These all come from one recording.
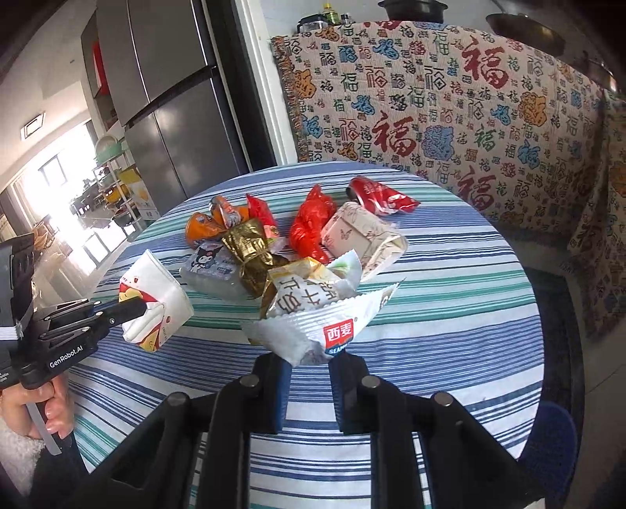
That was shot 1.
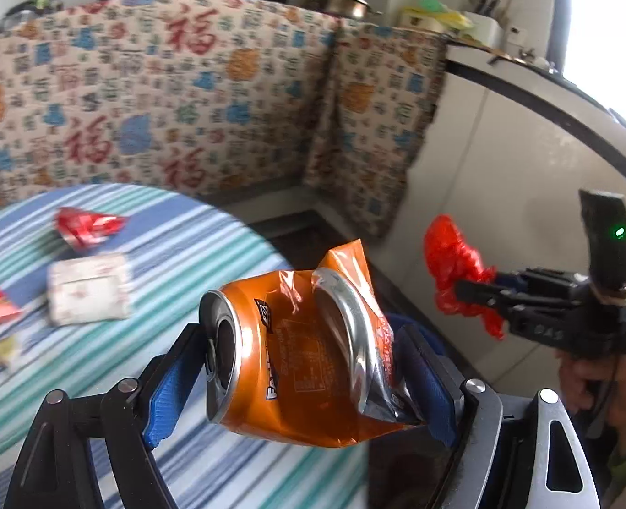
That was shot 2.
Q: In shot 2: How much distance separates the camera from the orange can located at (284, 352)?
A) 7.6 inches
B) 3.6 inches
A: B
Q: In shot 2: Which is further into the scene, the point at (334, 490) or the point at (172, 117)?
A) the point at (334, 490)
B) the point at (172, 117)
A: B
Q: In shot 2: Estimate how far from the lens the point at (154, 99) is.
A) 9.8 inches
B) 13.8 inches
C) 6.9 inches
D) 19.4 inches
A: D
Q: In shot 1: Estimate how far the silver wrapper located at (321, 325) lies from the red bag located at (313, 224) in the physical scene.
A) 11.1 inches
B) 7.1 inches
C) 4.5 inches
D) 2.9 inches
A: B
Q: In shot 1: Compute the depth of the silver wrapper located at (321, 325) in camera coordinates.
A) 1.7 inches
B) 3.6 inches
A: B
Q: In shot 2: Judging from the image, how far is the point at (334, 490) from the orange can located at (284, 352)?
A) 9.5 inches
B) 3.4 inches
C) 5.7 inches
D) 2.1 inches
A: C
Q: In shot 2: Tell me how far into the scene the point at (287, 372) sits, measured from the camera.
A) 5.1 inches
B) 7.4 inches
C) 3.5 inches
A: C
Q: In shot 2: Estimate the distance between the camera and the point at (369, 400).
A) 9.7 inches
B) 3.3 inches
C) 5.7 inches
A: B
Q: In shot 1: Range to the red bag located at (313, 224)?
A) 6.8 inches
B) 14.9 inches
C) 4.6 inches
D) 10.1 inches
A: D
